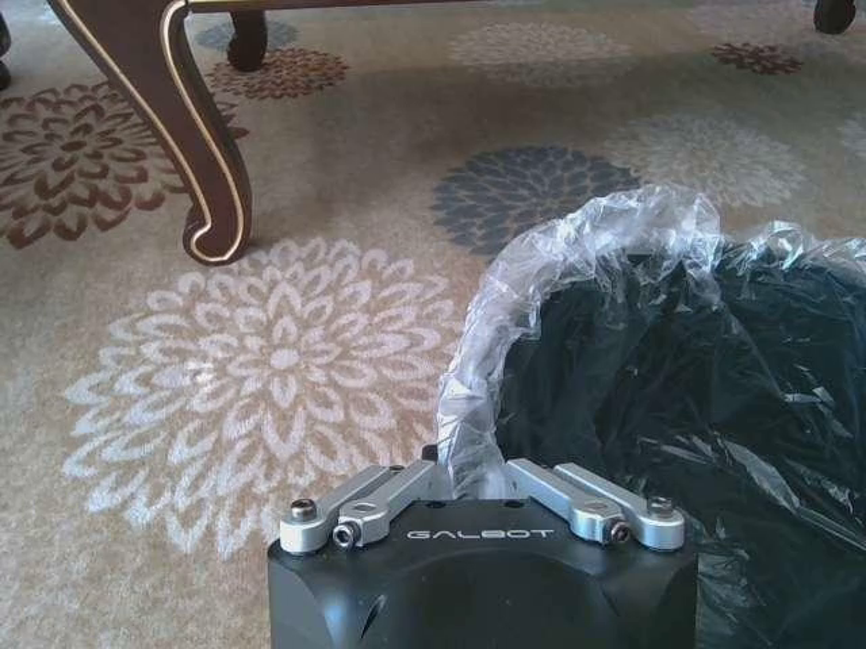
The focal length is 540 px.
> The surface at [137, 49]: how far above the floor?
It's 273 millimetres up.
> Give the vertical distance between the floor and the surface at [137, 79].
Its height is 244 millimetres.
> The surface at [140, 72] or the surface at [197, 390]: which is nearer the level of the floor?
The surface at [197, 390] is lower.
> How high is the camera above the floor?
The camera is at 465 millimetres.
